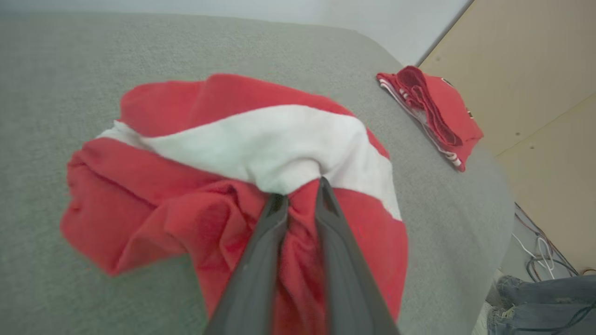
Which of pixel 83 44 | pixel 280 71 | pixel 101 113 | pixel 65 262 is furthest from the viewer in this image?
pixel 280 71

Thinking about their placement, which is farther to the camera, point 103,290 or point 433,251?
point 433,251

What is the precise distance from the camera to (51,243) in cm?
10.3

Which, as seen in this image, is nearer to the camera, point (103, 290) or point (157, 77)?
point (103, 290)

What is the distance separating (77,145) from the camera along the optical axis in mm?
132

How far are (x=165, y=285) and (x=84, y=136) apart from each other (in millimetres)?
108

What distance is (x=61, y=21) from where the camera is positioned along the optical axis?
188 millimetres

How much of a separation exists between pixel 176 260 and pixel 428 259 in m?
0.214

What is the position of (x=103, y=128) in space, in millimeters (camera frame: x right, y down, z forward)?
(-130, -33, 144)

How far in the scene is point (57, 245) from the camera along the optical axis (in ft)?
0.339

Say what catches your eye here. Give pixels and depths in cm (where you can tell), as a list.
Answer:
- folded red jersey (433,116): 29.7 cm
- garment (260,144)

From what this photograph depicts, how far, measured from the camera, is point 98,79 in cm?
16.5

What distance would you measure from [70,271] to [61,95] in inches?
4.87

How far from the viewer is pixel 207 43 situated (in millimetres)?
252

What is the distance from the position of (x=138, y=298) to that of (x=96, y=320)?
0.018 metres

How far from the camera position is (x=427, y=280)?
0.199 metres

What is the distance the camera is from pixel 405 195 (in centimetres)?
24.2

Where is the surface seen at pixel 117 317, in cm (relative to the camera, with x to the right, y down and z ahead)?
(-8.6, 6.6, 10.1)
